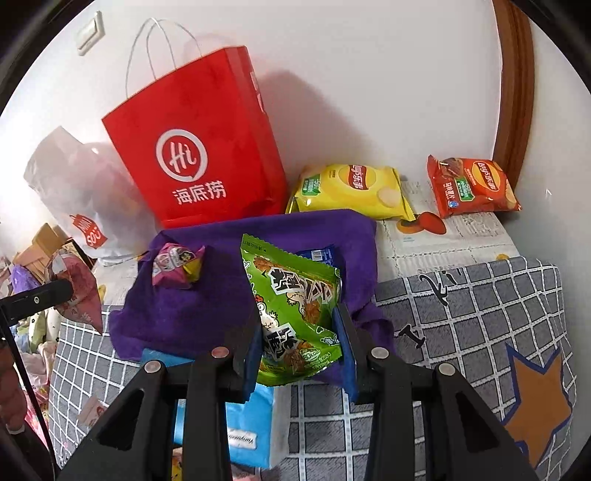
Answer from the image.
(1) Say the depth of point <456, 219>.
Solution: 304 millimetres
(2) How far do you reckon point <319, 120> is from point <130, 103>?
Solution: 294 millimetres
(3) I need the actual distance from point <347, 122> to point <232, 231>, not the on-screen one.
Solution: 259 millimetres
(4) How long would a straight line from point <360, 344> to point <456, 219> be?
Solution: 329 millimetres
